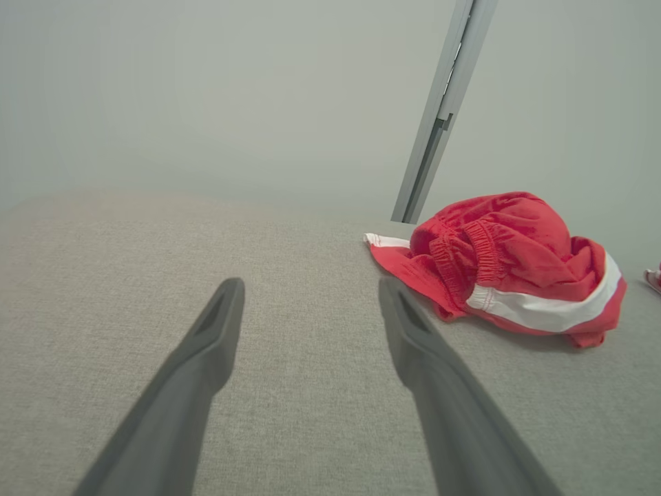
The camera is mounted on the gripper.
<question>Which sits further from the lens, the spot at pixel (187, 49) or the spot at pixel (104, 274)?</question>
<answer>spot at pixel (187, 49)</answer>
<question>Give the range difference of the spot at pixel (221, 178) relative to the spot at pixel (297, 226). Measure in cm. Digits only.</question>
<answer>32.3</answer>
<question>Find which of the spot at pixel (306, 321) and the spot at pixel (31, 89) lies farther from the camera.</question>
<answer>spot at pixel (31, 89)</answer>
<question>How far back from the lens is the spot at pixel (290, 269), in cm? Digits only.</question>
<answer>32.1</answer>
<question>How distant is the spot at pixel (306, 321) from the spot at pixel (221, 178), in cm? Digits only.</question>
<answer>56.7</answer>
<question>From the spot at pixel (290, 269), how far is the spot at pixel (104, 274), in cm? Digits only.</question>
<answer>15.7</answer>
<question>I'd like to know the distance between the spot at pixel (31, 89) and the spot at pixel (297, 226). Measure in cm. Digits only.</question>
<answer>64.0</answer>
